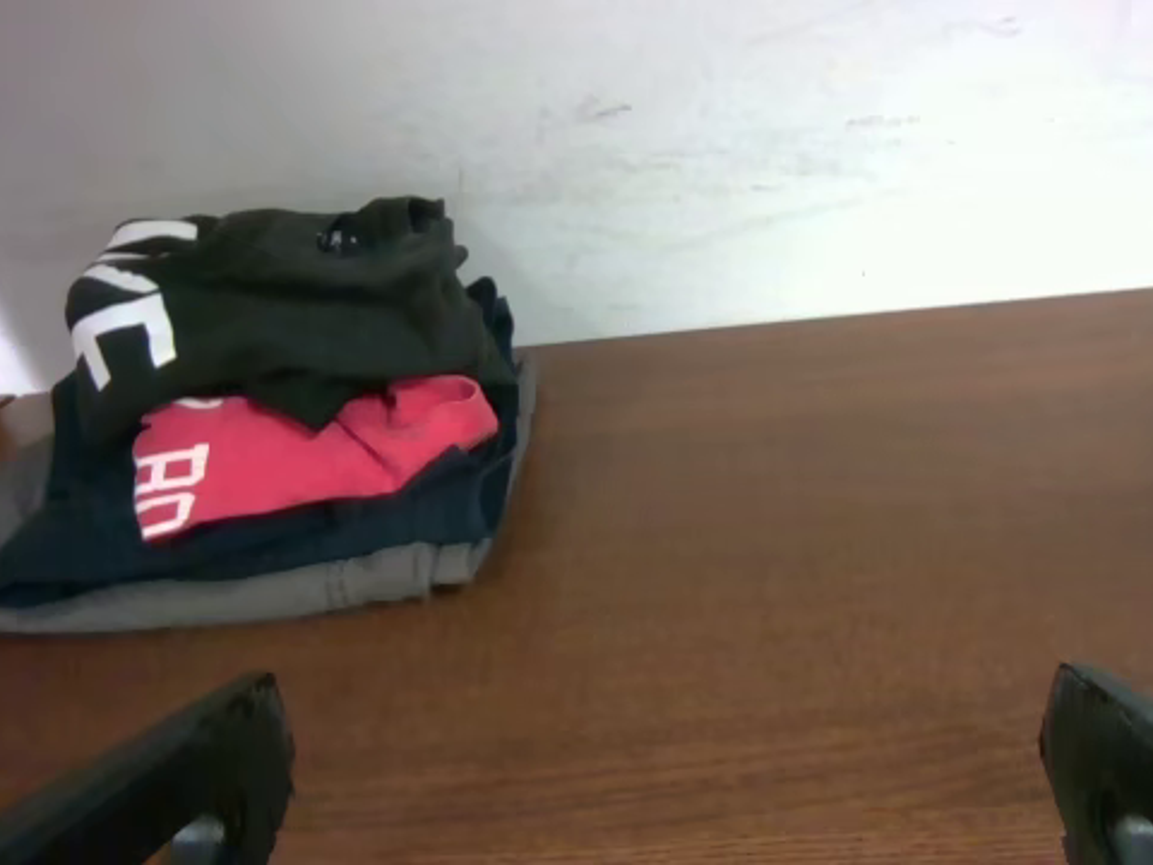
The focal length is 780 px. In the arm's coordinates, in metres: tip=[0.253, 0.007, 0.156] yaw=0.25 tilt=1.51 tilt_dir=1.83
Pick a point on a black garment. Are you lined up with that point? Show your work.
Black garment: pixel (282, 308)
Spot straight below the gripper: below the image
Error right in the image ≈ -0.195 m
Error up in the image ≈ 0.291 m
Image right, in the arm's axes = (cos(yaw), sin(yaw)) = (cos(0.25), sin(0.25)) = (0.969, 0.247)
Image up, in the arm's axes = (-sin(yaw), cos(yaw)) = (-0.247, 0.969)
Move = error right × image right + error up × image up = -0.195 × (0.969, 0.247) + 0.291 × (-0.247, 0.969) = (-0.261, 0.234) m
New position = tip + move = (0.253, 0.007) + (-0.261, 0.234) = (-0.008, 0.241) m
Distance to move = √((-0.261)² + 0.234²) = 0.351 m
Lined up (within 0.02 m)? 0.351 ≥ 0.02, so no
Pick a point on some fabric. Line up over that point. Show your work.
Fabric: pixel (229, 460)
Spot straight below the gripper: below the image
Error right in the image ≈ -0.214 m
Error up in the image ≈ 0.236 m
Image right, in the arm's axes = (cos(yaw), sin(yaw)) = (cos(0.25), sin(0.25)) = (0.969, 0.247)
Image up, in the arm's axes = (-sin(yaw), cos(yaw)) = (-0.247, 0.969)
Move = error right × image right + error up × image up = -0.214 × (0.969, 0.247) + 0.236 × (-0.247, 0.969) = (-0.266, 0.176) m
New position = tip + move = (0.253, 0.007) + (-0.266, 0.176) = (-0.013, 0.183) m
Distance to move = √((-0.266)² + 0.176²) = 0.319 m
Already lined up (within 0.02 m)? 0.319 ≥ 0.02, so no
